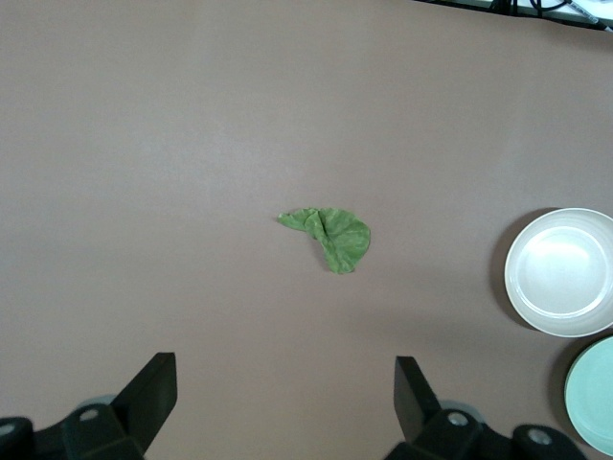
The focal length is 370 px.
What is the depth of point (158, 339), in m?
0.626
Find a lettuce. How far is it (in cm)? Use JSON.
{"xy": [330, 237], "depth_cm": 59.4}
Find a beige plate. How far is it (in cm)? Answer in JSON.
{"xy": [562, 273], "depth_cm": 57.7}
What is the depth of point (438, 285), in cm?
59.6
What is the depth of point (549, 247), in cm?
57.7
